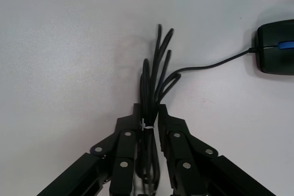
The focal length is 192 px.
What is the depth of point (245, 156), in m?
0.20
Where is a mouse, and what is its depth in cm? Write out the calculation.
Position in the image: (292, 46)
Edges: (289, 19), (289, 74)
Size in the image = 74 - 19 = 55 px
Actual size: about 5.3 cm
Depth = focal length * actual size / size in the image = 192 * 5.3 / 55 = 18.5 cm
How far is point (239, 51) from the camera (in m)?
0.19
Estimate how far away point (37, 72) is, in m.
0.17
